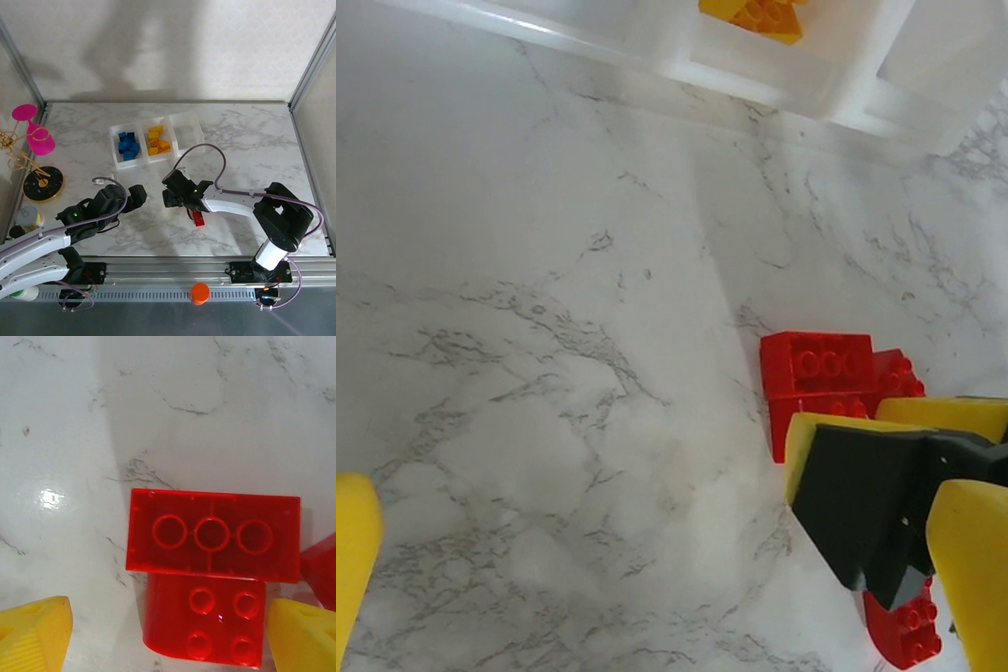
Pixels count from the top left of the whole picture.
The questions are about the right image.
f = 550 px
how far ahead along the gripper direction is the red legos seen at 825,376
About 164 millimetres, forward only.
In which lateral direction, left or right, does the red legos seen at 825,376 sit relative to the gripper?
The red legos seen at 825,376? right.
